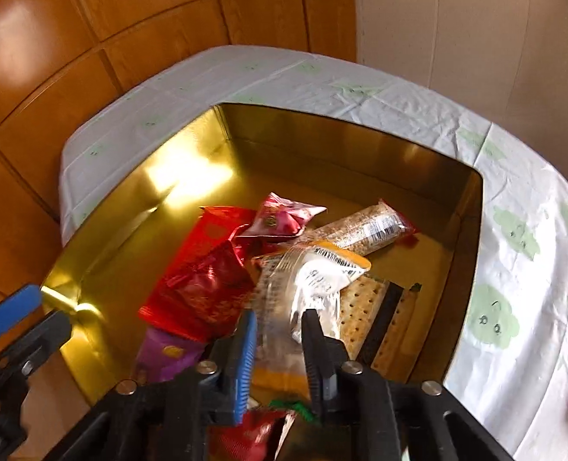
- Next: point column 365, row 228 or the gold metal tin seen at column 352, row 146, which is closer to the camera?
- Point column 365, row 228
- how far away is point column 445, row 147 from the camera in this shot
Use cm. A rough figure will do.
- 25 cm
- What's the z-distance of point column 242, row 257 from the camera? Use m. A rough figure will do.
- 0.17 m
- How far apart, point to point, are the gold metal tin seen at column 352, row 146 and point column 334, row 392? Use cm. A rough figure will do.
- 20 cm
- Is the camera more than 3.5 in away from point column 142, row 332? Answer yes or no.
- Yes
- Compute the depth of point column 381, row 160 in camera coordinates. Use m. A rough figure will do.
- 0.21 m
